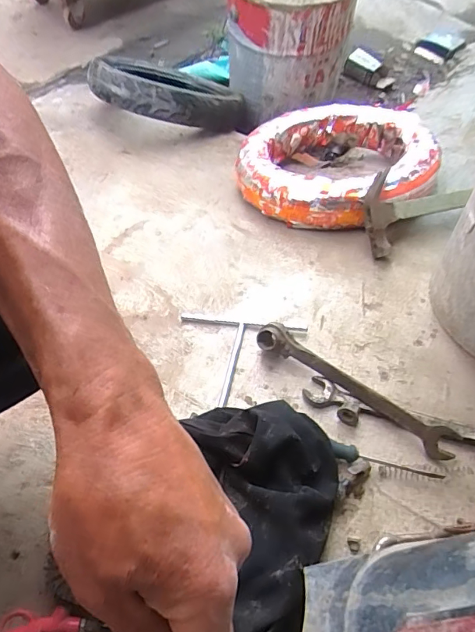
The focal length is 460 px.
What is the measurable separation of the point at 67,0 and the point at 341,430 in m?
1.513

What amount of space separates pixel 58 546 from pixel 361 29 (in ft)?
7.922

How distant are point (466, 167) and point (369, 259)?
15.84 inches

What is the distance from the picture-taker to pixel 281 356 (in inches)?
25.17

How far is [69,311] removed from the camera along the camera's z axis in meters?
0.193

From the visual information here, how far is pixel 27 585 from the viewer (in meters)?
0.457

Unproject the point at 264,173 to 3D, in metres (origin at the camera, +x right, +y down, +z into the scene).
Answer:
(0.046, -0.250, 0.865)

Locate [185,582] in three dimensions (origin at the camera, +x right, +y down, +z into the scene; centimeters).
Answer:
(-2.0, 10.1, 16.6)

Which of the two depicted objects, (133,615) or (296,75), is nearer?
(133,615)

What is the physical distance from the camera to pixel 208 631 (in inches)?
6.58

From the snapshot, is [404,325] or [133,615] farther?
[404,325]

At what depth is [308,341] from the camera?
2.208 ft

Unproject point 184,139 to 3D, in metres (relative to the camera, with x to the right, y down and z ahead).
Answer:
(-0.124, -0.399, 1.113)

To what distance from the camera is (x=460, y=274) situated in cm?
65.6

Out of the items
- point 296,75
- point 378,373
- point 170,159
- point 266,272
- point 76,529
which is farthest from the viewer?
point 296,75

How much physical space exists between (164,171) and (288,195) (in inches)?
12.35

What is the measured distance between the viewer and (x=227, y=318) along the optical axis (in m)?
0.698

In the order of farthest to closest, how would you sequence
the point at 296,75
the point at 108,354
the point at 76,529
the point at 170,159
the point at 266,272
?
the point at 296,75 > the point at 170,159 > the point at 266,272 > the point at 108,354 > the point at 76,529

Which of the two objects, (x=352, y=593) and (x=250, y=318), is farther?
(x=250, y=318)

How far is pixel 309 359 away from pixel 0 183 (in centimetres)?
46.7

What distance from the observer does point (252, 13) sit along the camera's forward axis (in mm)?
1067

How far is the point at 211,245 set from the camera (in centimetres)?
82.5

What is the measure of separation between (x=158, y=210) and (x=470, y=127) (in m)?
0.706
